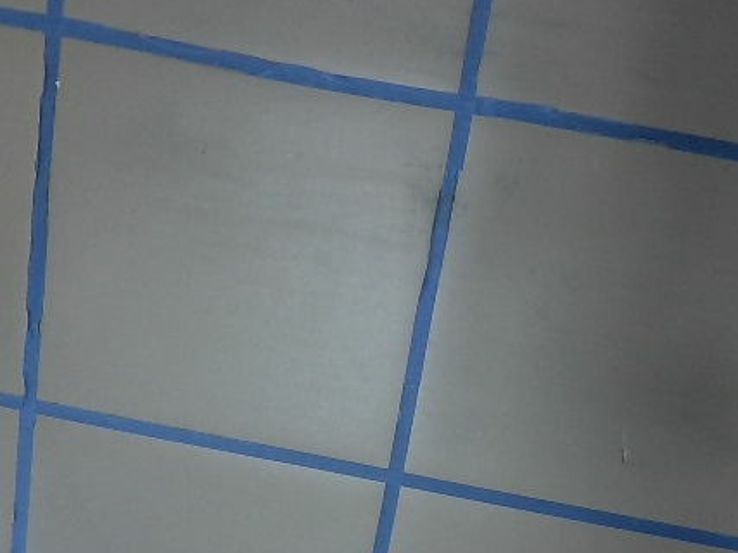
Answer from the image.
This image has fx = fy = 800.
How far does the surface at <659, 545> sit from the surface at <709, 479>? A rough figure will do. It's about 54mm.
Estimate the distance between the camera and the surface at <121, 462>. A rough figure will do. It's 531mm away.
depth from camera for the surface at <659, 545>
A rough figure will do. Close to 497mm.
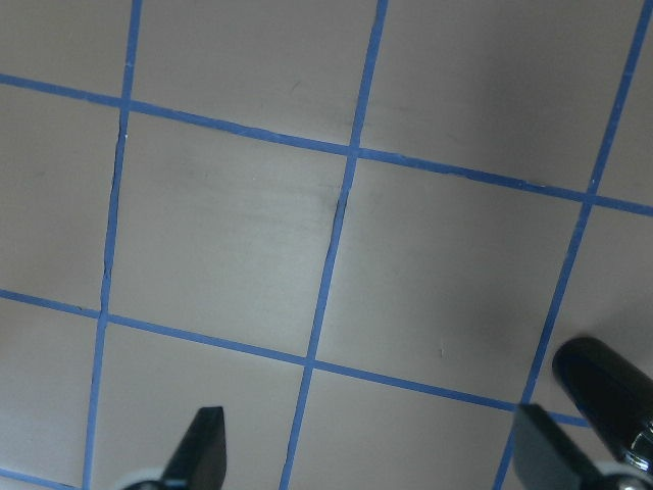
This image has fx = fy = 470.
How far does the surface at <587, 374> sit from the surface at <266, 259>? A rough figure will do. It's about 334mm.
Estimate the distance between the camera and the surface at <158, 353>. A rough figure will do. It's 541mm away.
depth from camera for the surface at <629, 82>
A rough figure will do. Close to 447mm.
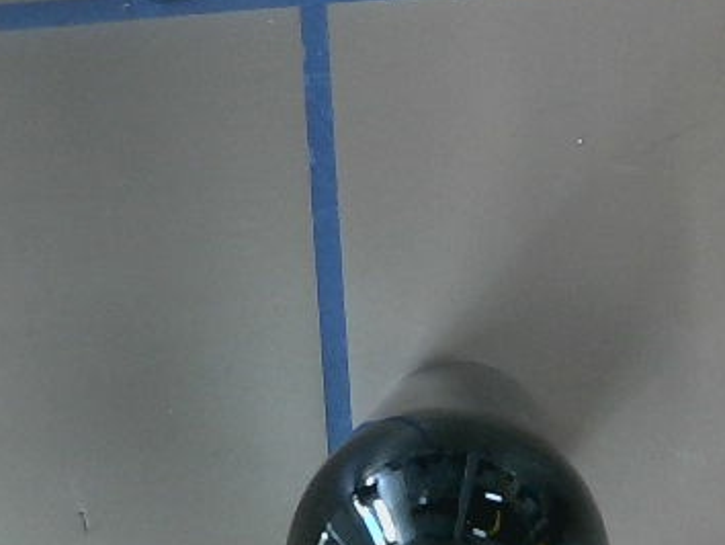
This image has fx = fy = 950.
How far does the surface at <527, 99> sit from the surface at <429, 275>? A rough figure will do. It's about 74mm.
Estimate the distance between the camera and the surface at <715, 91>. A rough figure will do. It's 339mm away.
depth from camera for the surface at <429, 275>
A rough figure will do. Close to 354mm.
